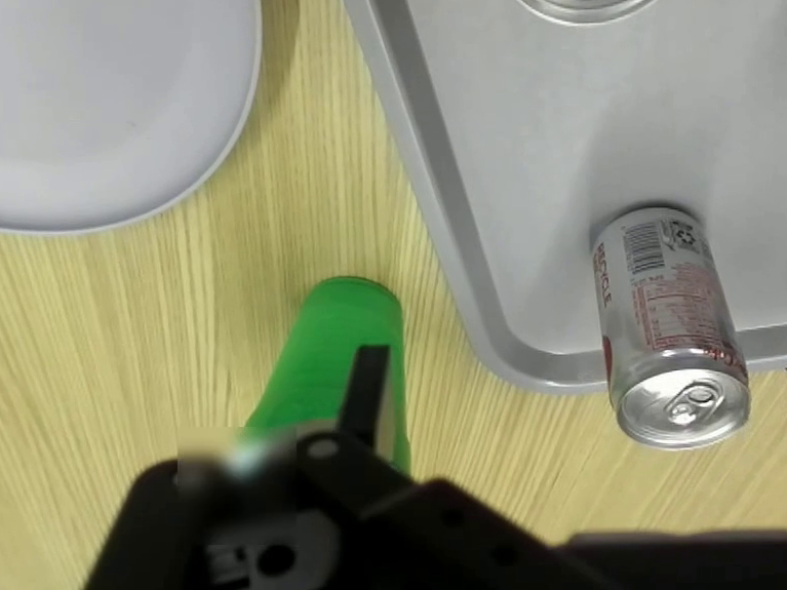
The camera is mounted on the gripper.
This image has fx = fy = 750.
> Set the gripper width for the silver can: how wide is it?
Roughly 0.054 m
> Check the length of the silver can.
Roughly 0.112 m
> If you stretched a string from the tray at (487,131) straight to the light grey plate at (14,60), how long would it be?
Roughly 0.207 m
